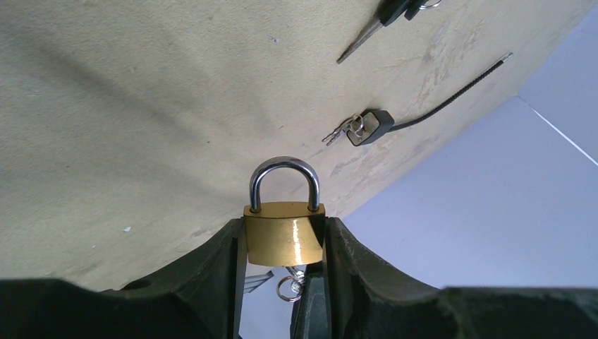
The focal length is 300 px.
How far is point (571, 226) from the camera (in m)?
0.626
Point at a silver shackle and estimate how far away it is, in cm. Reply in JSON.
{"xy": [281, 162], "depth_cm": 12.4}
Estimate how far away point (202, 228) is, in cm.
26.8
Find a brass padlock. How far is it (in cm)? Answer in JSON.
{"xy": [283, 222], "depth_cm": 13.4}
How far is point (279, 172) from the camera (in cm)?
28.4
